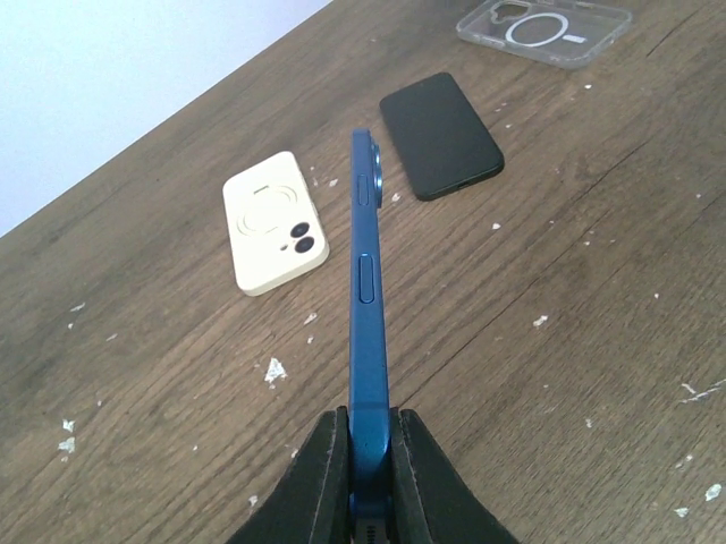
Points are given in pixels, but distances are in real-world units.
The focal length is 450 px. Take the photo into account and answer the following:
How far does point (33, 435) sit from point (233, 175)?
0.910ft

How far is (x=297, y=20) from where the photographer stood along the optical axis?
0.624 m

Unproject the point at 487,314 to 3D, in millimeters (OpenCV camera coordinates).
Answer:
(71, 23, 265)

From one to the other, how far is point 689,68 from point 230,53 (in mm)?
523

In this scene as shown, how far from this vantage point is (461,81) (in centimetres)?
41.4

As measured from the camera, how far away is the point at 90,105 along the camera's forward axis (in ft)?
1.740

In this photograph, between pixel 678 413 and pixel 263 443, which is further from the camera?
pixel 263 443

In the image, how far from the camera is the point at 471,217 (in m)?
0.313

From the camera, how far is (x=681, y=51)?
0.341 meters

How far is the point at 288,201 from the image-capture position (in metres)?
0.373

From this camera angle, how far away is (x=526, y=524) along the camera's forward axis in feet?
0.650

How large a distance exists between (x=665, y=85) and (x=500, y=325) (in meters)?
0.232

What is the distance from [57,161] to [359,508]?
626 millimetres

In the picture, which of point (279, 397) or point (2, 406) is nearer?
point (279, 397)

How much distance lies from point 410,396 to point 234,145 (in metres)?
0.356

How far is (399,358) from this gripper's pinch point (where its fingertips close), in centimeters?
17.4

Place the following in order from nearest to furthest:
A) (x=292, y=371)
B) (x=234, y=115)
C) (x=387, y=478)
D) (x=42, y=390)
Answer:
(x=387, y=478) < (x=292, y=371) < (x=42, y=390) < (x=234, y=115)

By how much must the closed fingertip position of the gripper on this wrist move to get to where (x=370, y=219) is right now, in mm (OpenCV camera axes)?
(0, -50, 27)

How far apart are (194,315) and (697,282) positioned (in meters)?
0.333

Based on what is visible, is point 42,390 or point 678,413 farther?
point 42,390

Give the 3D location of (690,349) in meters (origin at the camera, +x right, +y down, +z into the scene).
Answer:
(0.160, 0.037, 0.218)

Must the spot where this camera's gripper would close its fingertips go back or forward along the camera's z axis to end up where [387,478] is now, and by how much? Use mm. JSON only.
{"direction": "back", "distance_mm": 17}

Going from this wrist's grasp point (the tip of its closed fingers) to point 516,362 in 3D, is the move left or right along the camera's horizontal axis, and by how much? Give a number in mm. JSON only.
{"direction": "right", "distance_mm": 81}

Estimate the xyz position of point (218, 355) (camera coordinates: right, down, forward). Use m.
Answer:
(-0.106, 0.057, 0.316)

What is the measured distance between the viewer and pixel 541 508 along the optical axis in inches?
7.88

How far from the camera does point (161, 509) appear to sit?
0.260 metres

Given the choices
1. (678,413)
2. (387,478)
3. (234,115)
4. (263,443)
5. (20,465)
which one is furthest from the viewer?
(234,115)
